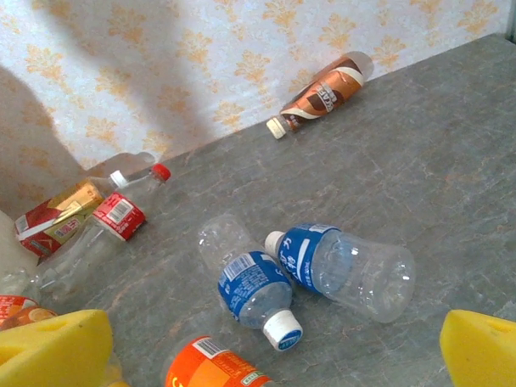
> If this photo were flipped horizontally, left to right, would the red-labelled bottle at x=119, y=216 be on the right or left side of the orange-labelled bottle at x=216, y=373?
right
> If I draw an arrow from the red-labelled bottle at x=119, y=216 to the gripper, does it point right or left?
right
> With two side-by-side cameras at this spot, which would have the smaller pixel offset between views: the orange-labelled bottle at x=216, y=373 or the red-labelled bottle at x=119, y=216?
the red-labelled bottle
